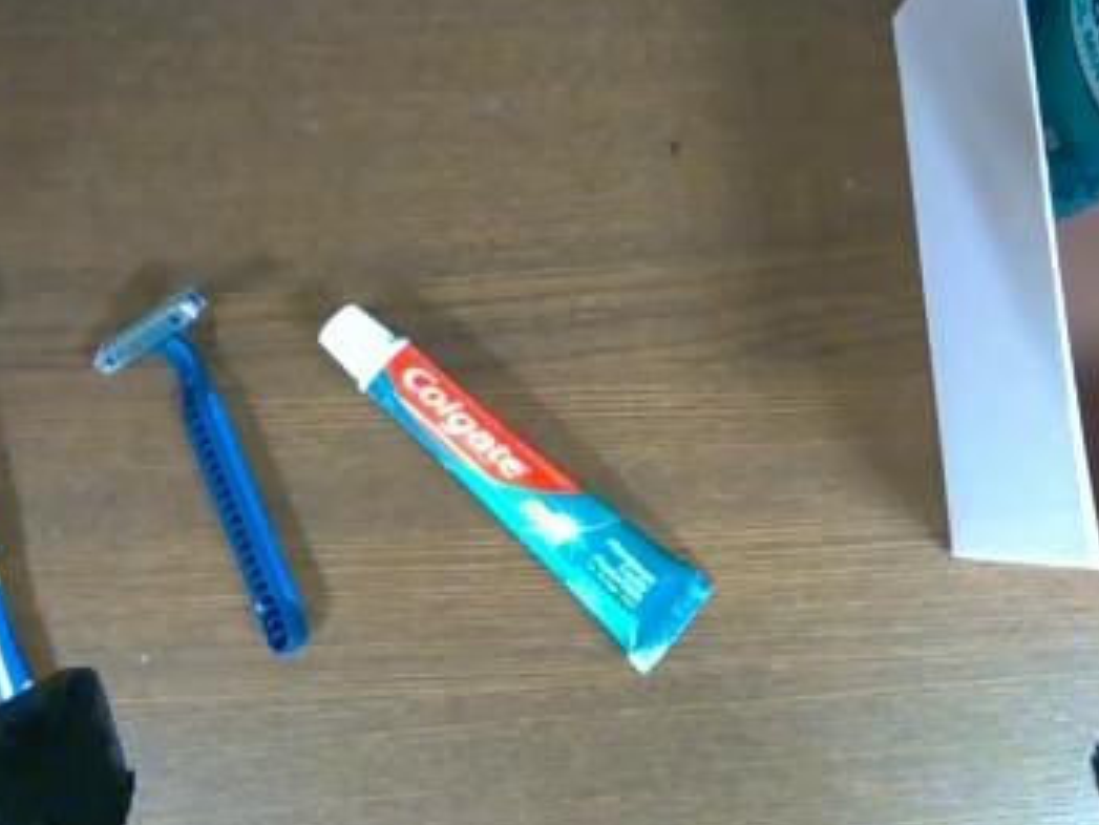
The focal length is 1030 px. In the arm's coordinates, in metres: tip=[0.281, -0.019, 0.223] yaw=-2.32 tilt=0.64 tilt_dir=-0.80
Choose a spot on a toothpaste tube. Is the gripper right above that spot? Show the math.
Toothpaste tube: at (631, 580)
Spot straight below the gripper: (588, 603)
Error right in the picture ≈ 0.013 m
Error up in the picture ≈ 0.007 m
Picture right, in the arm's axes = (cos(yaw), sin(yaw)) = (cos(-2.32), sin(-2.32)) = (-0.681, -0.732)
Picture up, in the arm's axes = (-sin(yaw), cos(yaw)) = (0.732, -0.681)
Move = error right * picture right + error up * picture up = 0.013 * (-0.681, -0.732) + 0.007 * (0.732, -0.681) = (-0.004, -0.014) m
Goal = tip + move = (0.281, -0.019) + (-0.004, -0.014) = (0.277, -0.033) m
Distance to move = sqrt((-0.004)^2 + (-0.014)^2) = 0.015 m
Lined up (within 0.02 m)? 0.015 < 0.02, so yes
